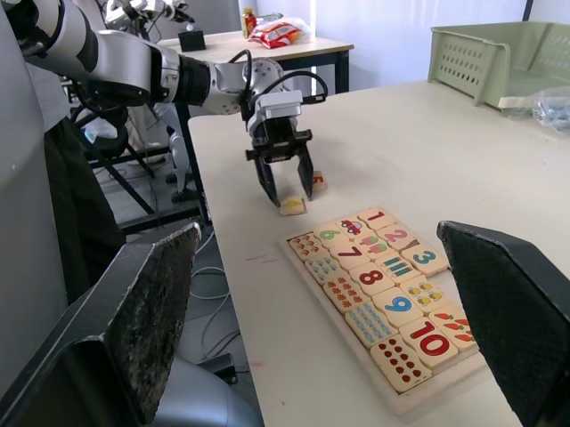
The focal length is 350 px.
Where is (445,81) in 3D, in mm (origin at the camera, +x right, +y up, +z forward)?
(361, 291, 766)

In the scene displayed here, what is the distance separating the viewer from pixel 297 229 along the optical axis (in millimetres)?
387

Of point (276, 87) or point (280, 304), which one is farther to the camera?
point (276, 87)

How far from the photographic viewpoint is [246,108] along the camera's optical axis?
18.92 inches

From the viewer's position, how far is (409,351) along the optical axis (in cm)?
24.2

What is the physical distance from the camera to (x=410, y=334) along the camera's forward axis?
254mm

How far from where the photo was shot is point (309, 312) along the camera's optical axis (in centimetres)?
28.6

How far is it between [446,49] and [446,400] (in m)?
0.75

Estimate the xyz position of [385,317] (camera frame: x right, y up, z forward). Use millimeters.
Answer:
(79, -83, 269)

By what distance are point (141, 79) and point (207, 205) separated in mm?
168

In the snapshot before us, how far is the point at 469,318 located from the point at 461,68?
29.81 inches

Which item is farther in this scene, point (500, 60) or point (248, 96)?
point (500, 60)

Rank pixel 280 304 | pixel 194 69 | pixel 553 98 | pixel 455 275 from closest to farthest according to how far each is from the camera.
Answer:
pixel 455 275, pixel 280 304, pixel 194 69, pixel 553 98

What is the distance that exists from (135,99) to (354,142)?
33.1 centimetres

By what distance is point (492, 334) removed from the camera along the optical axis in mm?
78

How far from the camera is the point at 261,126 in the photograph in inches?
17.00

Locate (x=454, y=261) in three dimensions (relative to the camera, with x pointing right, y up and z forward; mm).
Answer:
(47, -14, 95)

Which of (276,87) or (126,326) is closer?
(126,326)

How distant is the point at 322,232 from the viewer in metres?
0.37

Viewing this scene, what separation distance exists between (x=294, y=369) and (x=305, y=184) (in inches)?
9.76

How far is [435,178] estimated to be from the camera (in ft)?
1.47

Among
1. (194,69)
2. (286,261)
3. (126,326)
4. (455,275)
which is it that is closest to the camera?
(126,326)
